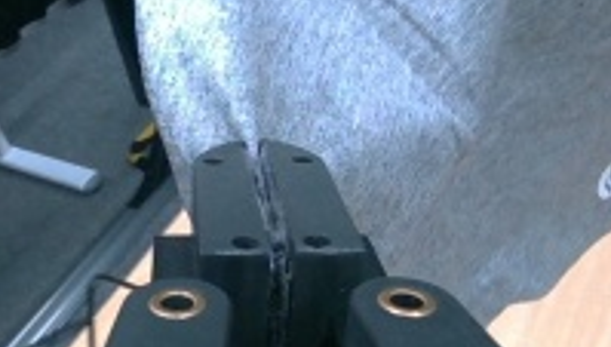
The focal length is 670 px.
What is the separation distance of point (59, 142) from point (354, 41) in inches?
72.78

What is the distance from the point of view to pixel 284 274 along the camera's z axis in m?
0.09

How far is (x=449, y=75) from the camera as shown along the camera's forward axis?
0.580 ft

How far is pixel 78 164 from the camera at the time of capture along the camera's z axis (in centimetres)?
177.2

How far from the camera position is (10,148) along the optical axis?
1.80 metres

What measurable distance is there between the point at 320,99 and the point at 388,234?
38 millimetres

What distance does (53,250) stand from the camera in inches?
60.48

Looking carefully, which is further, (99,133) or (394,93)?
(99,133)

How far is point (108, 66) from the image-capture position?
84.26 inches

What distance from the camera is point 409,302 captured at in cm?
8.0

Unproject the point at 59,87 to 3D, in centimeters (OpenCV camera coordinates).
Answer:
(-80.1, -28.2, 209.4)

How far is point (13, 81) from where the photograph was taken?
217.1 cm

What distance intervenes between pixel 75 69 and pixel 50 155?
17.87 inches

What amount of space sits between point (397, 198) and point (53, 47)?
238.1 cm

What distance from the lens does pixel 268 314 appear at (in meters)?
0.09

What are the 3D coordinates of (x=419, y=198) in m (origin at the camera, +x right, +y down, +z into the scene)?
(0.027, 0.006, 0.170)

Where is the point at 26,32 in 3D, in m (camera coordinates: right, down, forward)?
(-1.050, -0.533, 2.405)

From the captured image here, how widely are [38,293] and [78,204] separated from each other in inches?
11.25

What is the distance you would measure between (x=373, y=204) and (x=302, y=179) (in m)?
0.05
